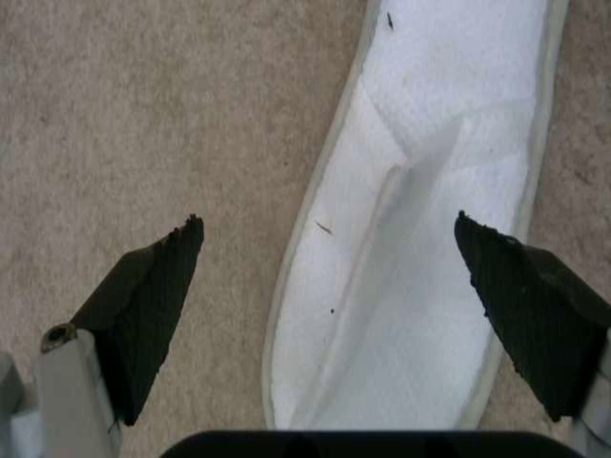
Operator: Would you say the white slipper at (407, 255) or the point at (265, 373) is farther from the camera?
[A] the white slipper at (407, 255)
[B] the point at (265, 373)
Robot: B
